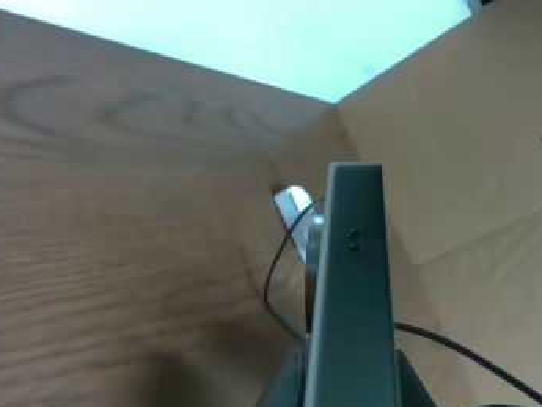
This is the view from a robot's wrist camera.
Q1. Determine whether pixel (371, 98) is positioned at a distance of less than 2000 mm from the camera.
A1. Yes

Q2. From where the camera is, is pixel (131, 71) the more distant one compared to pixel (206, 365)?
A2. Yes

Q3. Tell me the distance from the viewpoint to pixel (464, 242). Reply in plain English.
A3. Close to 1025 mm.

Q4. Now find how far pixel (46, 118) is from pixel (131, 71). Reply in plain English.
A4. approx 157 mm

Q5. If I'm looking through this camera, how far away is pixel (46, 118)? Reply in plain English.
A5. Maybe 498 mm.

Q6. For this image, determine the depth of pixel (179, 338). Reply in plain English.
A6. I'd estimate 496 mm.

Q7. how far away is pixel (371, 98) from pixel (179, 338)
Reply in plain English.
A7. roughly 780 mm

